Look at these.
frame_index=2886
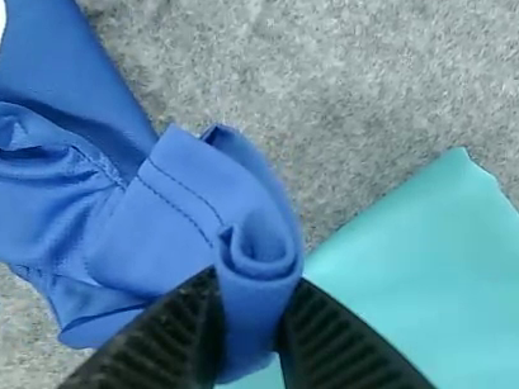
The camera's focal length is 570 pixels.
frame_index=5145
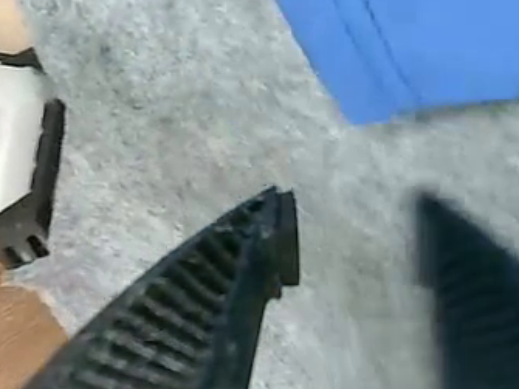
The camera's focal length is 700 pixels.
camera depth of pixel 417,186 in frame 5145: 16.5 cm
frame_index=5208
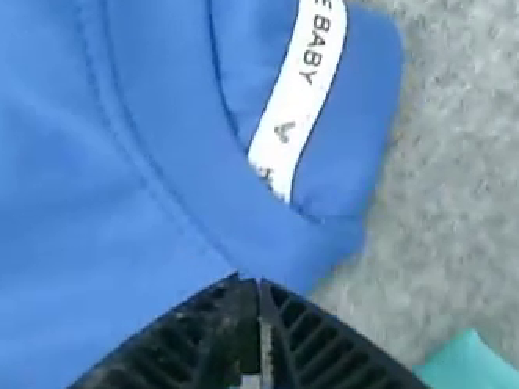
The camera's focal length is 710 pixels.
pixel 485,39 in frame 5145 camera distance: 13.8 cm
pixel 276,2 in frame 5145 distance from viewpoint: 15.8 cm
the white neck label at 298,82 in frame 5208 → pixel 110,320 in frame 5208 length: 6.8 cm
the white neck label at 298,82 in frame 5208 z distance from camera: 15.6 cm
